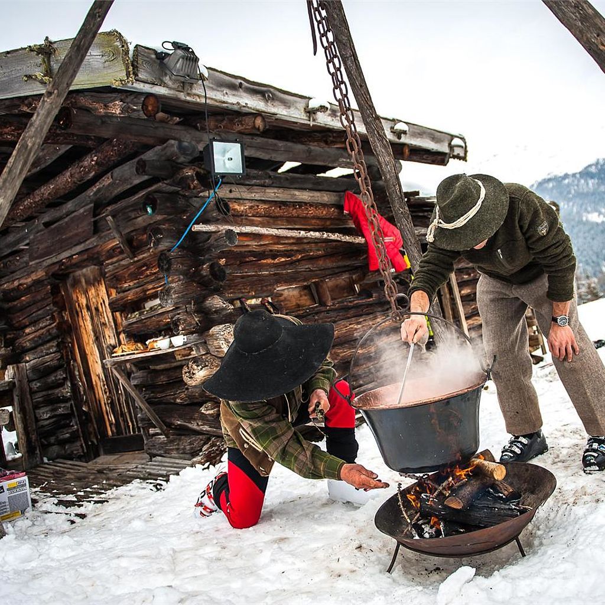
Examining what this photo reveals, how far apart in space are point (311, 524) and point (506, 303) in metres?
1.79

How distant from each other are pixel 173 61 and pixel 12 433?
29.1 feet

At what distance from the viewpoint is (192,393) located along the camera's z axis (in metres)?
5.55

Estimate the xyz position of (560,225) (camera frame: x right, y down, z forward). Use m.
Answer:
(1.35, -0.40, 2.84)

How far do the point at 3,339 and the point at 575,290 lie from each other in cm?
768

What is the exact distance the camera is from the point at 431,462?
8.06 feet

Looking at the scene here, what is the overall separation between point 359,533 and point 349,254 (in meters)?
4.38

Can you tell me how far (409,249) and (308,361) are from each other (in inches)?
75.3

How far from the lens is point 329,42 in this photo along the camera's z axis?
298cm

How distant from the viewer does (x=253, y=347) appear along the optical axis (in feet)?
9.95

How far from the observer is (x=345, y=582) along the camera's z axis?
7.92 ft

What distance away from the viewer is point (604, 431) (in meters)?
3.04

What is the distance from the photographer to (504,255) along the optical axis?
2.92m

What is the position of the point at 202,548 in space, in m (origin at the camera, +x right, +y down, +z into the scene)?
(-0.57, 1.40, 3.09)

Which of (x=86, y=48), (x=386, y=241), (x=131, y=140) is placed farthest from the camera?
(x=386, y=241)

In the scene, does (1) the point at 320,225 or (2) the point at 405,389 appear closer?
(2) the point at 405,389

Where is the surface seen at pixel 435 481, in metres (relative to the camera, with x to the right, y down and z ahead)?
(0.65, 0.87, 2.66)

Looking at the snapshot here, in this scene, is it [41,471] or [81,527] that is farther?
[41,471]

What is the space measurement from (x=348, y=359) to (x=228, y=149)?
2.81 meters

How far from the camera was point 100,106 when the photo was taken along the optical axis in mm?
4199

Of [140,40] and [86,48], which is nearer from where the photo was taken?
[86,48]

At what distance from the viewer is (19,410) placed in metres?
6.89

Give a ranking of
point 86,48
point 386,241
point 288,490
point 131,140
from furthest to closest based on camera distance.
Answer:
1. point 386,241
2. point 131,140
3. point 288,490
4. point 86,48
